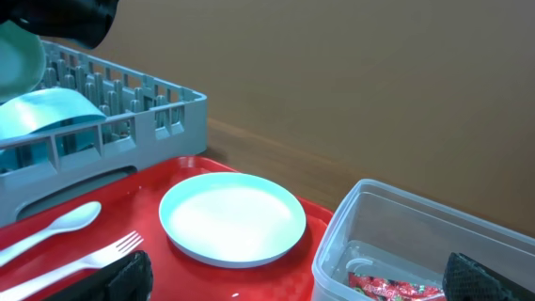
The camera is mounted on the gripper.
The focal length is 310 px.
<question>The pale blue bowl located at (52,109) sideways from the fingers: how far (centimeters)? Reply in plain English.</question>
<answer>Should be 26.6 cm to the left.</answer>
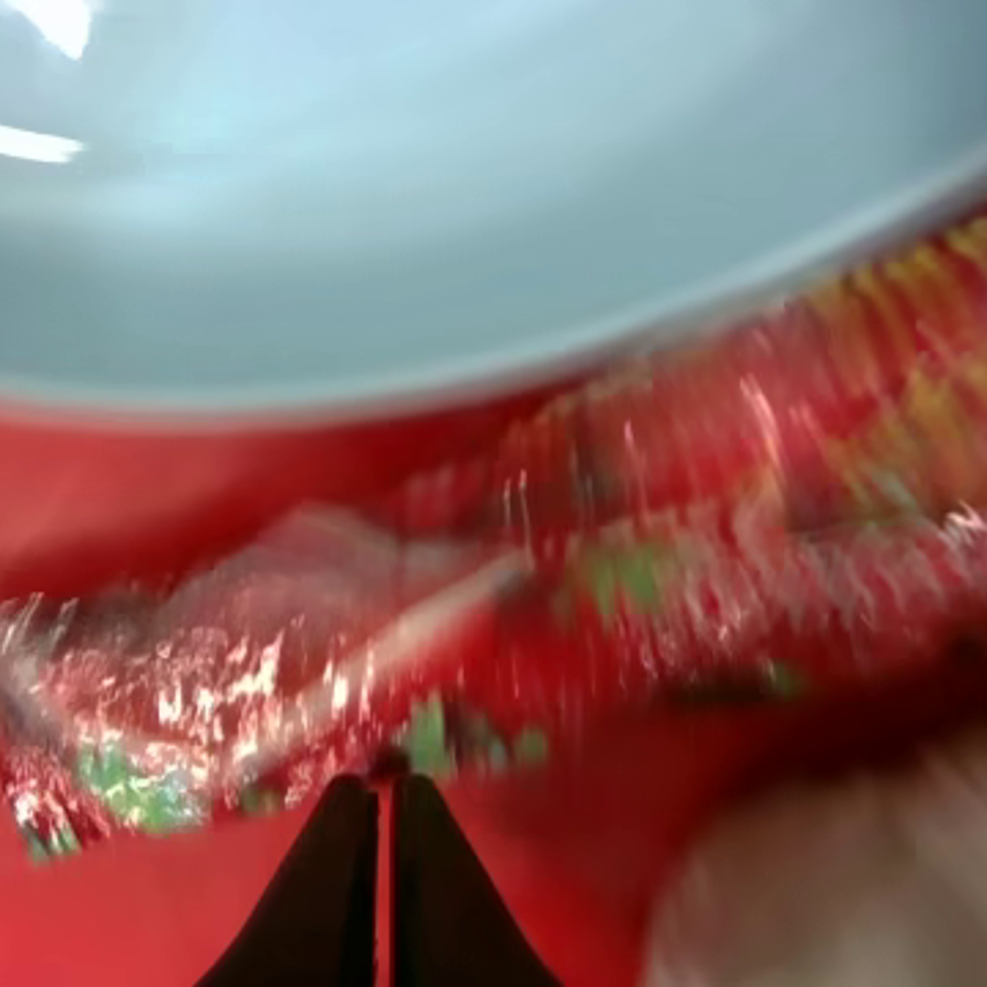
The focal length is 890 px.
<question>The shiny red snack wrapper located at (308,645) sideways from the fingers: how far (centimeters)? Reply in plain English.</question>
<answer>Should be 0.7 cm to the left.</answer>
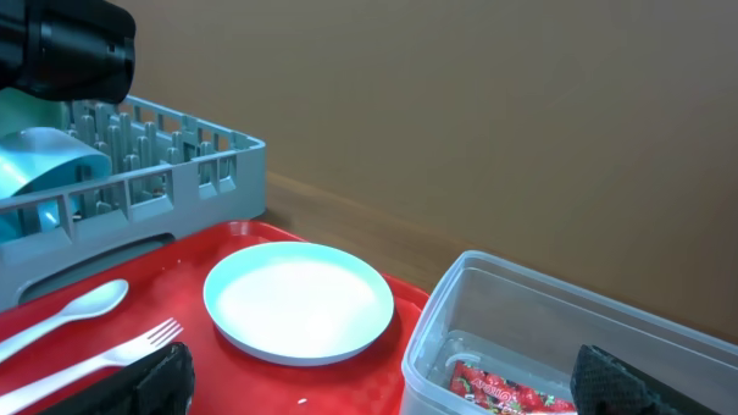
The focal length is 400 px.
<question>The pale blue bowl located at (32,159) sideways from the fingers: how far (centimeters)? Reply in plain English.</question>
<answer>Should be 28.7 cm to the left.</answer>
